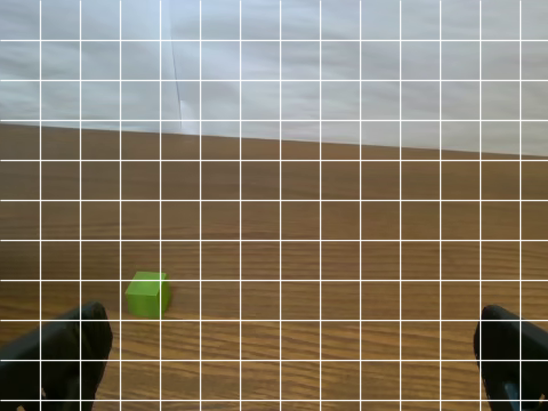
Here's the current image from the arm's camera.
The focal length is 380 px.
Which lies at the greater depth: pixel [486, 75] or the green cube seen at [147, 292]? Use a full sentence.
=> Comparing how far pixel [486, 75] and the green cube seen at [147, 292] are from the camera, the farther is pixel [486, 75].
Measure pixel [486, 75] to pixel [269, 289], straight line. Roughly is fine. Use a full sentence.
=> The straight-line distance between pixel [486, 75] and pixel [269, 289] is 481 mm.
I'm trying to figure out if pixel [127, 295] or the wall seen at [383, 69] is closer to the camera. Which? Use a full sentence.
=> Looking at pixel [127, 295] and the wall seen at [383, 69], the camera sits closer to pixel [127, 295].
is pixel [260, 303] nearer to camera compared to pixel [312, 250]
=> yes
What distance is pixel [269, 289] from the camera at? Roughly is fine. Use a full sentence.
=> The picture puts pixel [269, 289] at a depth of 347 mm.
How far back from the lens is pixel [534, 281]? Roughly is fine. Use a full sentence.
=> The distance between the lens and pixel [534, 281] is 358 mm.
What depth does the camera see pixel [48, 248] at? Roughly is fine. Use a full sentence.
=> The camera's distance to pixel [48, 248] comes out to 396 mm.
